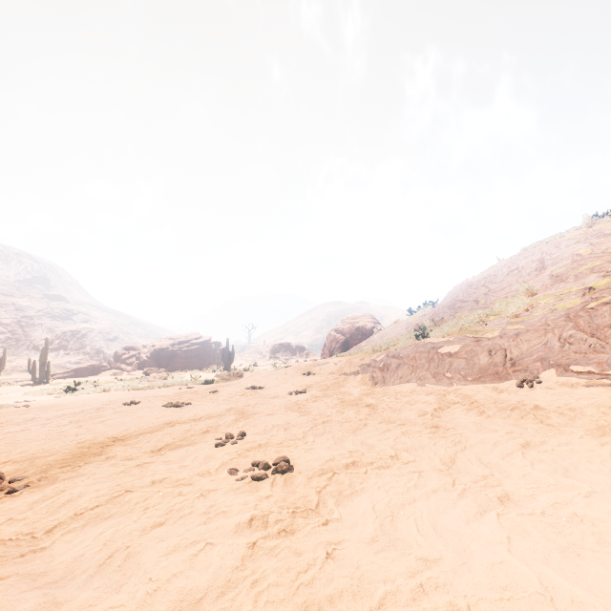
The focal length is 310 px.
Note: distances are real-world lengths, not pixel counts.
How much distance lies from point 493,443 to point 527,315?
5.62m

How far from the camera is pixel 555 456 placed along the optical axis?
303 centimetres

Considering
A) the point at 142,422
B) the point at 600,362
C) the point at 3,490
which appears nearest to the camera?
the point at 3,490

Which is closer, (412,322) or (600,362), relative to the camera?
(600,362)

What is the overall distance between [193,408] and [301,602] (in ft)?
22.1

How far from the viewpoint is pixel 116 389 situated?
1420 centimetres

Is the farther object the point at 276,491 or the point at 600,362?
the point at 600,362

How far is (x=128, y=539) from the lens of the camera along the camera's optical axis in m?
2.08

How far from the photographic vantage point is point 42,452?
4484 millimetres

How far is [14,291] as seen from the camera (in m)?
72.4

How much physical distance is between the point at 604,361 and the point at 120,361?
43628 millimetres

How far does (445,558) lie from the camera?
1.73m

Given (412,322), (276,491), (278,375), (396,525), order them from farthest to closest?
(412,322) → (278,375) → (276,491) → (396,525)

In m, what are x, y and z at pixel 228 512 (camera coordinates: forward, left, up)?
(2.40, 0.60, -1.62)

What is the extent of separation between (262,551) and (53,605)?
107 cm

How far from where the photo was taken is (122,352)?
39.1 meters

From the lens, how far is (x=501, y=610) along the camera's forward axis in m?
1.37

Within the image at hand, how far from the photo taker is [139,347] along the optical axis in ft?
133

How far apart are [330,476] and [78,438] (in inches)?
182

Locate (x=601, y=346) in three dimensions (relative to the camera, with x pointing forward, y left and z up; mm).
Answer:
(5430, -5268, -721)

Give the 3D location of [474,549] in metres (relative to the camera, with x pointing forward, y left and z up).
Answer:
(1.79, -0.99, -1.43)

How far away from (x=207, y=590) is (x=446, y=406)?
16.0 ft

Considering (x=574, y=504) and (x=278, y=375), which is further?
(x=278, y=375)
